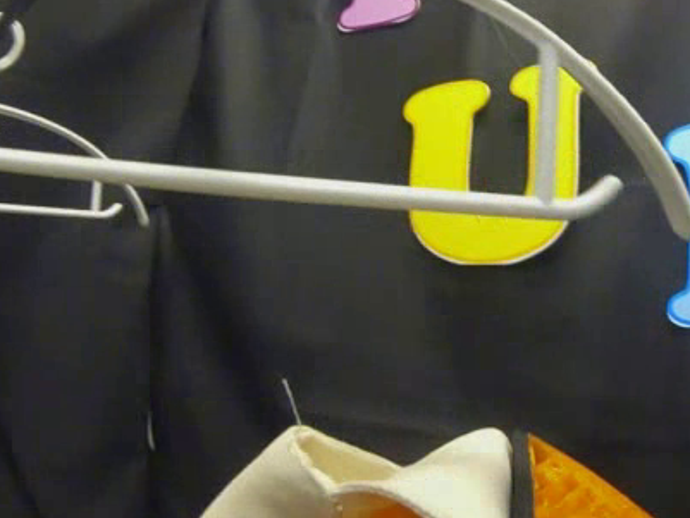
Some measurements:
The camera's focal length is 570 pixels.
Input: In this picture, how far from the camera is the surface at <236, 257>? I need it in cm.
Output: 91.2 cm
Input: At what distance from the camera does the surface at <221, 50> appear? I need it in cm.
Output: 102.2 cm
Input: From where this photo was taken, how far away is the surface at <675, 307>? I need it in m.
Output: 0.538 m
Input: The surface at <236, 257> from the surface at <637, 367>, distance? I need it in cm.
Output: 63.9 cm
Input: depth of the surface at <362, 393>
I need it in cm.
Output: 74.6 cm
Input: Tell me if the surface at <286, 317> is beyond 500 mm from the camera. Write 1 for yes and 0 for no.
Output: 1
